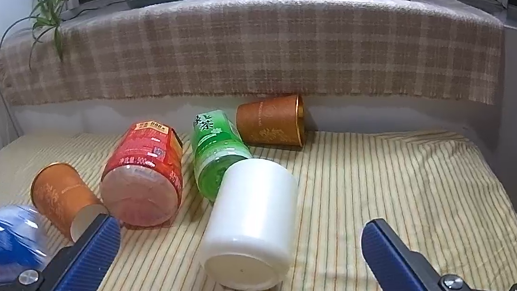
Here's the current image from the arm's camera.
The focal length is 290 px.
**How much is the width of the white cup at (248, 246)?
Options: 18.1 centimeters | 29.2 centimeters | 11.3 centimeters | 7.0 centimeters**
7.0 centimeters

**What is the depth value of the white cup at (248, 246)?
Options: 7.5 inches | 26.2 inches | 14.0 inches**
7.5 inches

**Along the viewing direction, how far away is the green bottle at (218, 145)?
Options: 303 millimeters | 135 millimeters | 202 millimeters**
303 millimeters

